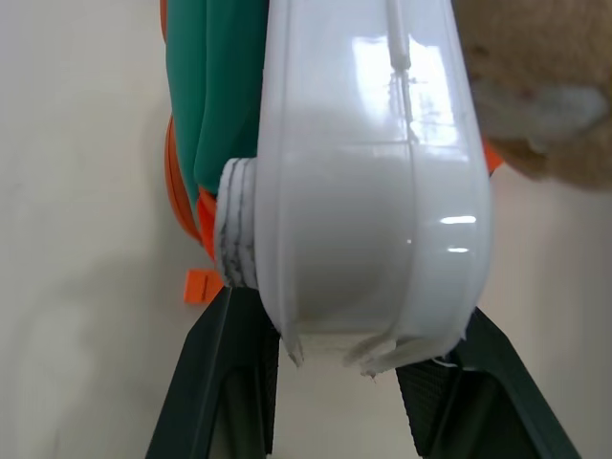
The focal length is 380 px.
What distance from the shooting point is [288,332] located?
0.211ft

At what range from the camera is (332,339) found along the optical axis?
0.216 feet

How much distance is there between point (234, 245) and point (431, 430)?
4.9 cm

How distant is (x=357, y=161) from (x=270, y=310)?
0.028 m

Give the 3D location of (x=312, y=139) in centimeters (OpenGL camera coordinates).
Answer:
(0.1, 1.4, -5.9)

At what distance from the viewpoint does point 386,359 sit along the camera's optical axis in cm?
6.9

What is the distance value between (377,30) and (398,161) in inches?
0.97

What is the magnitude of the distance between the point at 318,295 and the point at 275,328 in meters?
0.015

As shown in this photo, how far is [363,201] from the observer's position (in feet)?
0.188

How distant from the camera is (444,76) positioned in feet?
0.206

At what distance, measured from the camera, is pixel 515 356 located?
66 mm

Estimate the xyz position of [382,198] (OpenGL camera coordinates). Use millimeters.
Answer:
(11, 5, -57)

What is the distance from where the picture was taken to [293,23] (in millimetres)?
64

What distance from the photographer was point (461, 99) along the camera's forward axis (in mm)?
62

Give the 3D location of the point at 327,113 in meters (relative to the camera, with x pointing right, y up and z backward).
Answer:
(0.003, 0.019, -0.060)

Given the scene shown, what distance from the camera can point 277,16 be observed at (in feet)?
0.212
